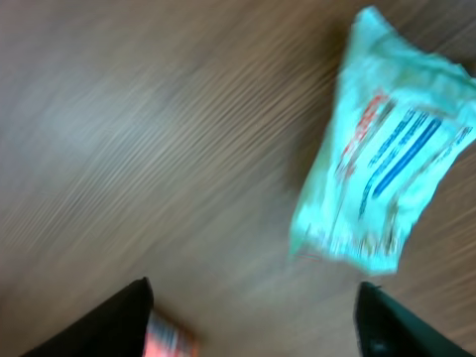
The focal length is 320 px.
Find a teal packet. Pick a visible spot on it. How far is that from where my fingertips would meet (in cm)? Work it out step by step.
Where the fingertips would meet: at (252, 295), depth ≈ 9.5 cm
Teal packet: at (416, 109), depth ≈ 13.5 cm
Ahead = object depth - fingertip depth = 13.5 - 9.5 = 4.0 cm
Right of the fingertips ≈ 6.9 cm
Down from the fingertips ≈ -6.3 cm
Straight-line distance = sqrt(ahead^2 + right^2 + down^2) = sqrt(4.0^2 + 6.9^2 + (-6.3)^2) = 10.2 cm
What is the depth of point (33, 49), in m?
0.169
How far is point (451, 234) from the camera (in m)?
0.206
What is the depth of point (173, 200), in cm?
21.0
